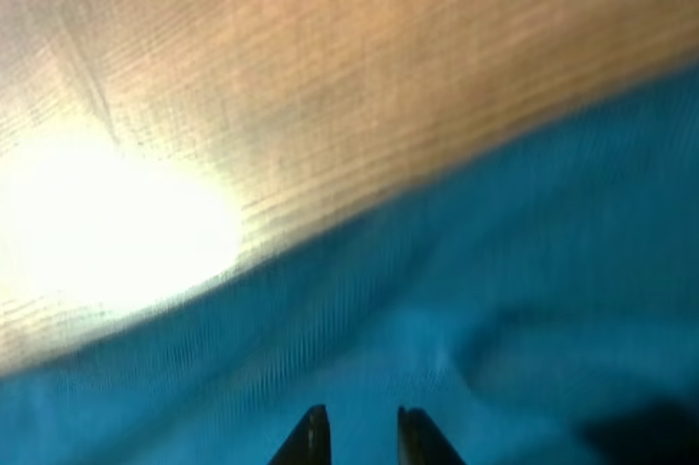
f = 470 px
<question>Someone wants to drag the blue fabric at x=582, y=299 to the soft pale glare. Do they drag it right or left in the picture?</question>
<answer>left</answer>
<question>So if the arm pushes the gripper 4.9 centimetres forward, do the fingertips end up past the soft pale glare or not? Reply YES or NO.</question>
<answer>NO</answer>
